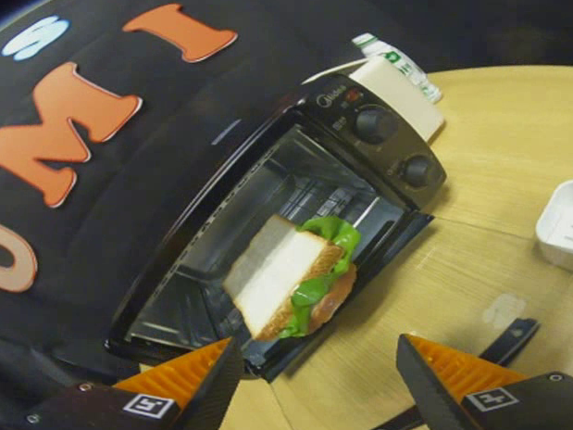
the wooden table at [550, 125] vs point [431, 141] nearer camera: wooden table at [550, 125]
depth at the white box at [406, 93] (cm): 34.4
measured depth of the black handle at [504, 347] (cm): 14.5
foreground pick, point [448, 378] vs point [442, 183]: point [448, 378]
point [521, 205] depth (cm): 20.3
nearest pick (point [189, 385], point [466, 106]): point [189, 385]
point [459, 140] camera depth (cm): 31.2
straight-line distance point [521, 205] to point [431, 141] (cm): 18.0
